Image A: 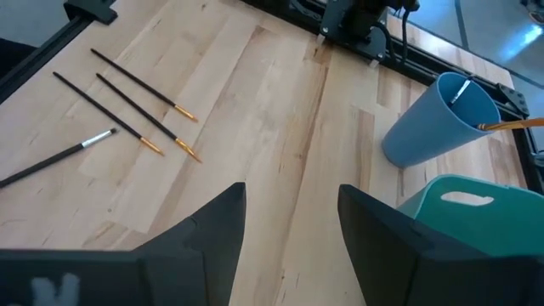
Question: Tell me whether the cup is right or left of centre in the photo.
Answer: right

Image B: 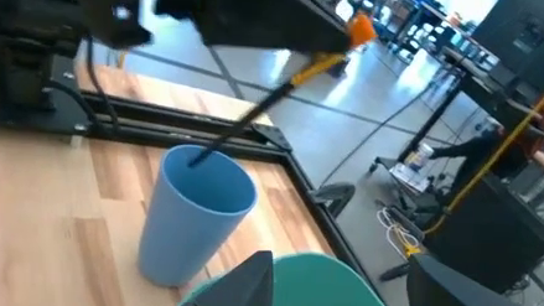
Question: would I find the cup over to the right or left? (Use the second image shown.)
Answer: left

